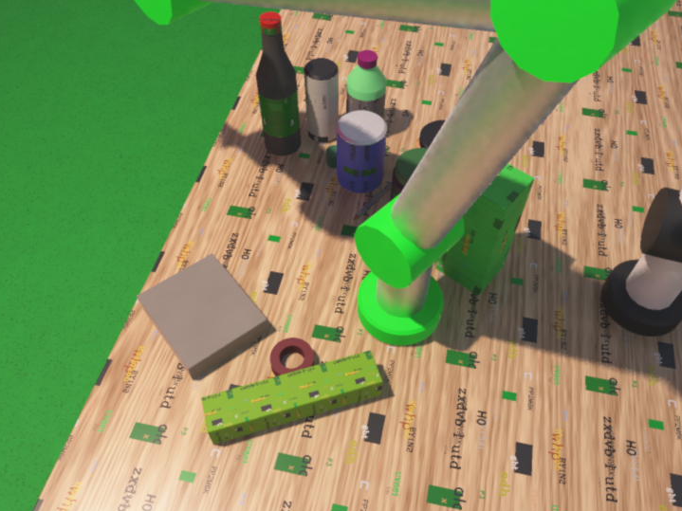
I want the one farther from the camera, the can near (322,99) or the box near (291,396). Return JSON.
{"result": "can"}

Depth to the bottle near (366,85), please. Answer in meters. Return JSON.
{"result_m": 0.961}

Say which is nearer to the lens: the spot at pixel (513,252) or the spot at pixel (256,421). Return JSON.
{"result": "spot at pixel (256,421)"}

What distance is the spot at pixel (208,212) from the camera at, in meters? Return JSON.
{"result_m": 0.955}

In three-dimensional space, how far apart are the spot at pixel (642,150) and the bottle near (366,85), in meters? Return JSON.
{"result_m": 0.480}

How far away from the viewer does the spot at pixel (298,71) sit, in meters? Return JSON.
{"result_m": 1.162}

